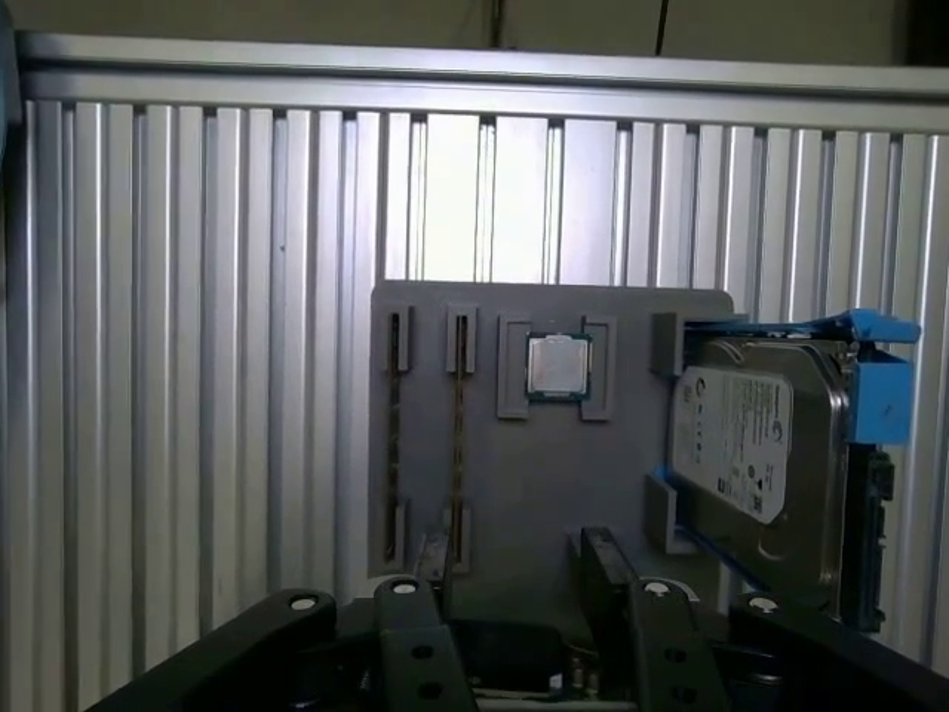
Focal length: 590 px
> Is the chip over 1.5 centimeters wide?
yes
> The chip is fixed in place; which horizontal direction should the drive be shifted to reach it?
left
> which way does the ram need to move to get to the drive? left or right?
right
